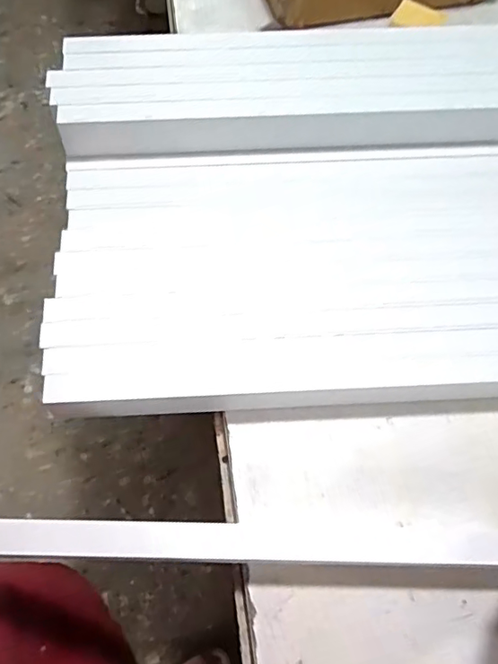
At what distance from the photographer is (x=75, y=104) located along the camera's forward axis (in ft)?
1.76

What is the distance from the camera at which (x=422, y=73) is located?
581mm

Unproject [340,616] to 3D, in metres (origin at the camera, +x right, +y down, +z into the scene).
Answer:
(0.072, 0.229, 0.442)

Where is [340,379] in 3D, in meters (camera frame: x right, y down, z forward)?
(0.078, 0.041, 0.479)

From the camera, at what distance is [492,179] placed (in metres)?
0.58

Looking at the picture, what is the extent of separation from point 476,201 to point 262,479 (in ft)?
1.16

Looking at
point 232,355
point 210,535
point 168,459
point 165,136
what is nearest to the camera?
point 210,535

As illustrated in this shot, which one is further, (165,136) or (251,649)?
(165,136)

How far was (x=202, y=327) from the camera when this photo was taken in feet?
1.61

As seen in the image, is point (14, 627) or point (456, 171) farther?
point (456, 171)

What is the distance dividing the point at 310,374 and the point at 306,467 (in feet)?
0.28

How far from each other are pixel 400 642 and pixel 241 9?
777mm

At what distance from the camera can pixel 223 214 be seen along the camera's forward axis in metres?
0.54

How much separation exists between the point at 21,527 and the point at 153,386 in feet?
0.49

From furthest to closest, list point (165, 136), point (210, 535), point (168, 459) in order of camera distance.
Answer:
point (168, 459), point (165, 136), point (210, 535)

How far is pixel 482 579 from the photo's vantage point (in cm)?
46.4

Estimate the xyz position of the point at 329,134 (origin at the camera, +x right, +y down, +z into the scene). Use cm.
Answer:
(8.3, -20.9, 57.9)

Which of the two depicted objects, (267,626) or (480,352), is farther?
(480,352)

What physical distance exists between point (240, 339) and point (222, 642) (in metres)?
0.93

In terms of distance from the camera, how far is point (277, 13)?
0.74 m

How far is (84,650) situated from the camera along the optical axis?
548mm

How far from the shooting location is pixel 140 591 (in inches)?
46.83

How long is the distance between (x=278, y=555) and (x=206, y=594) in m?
0.89
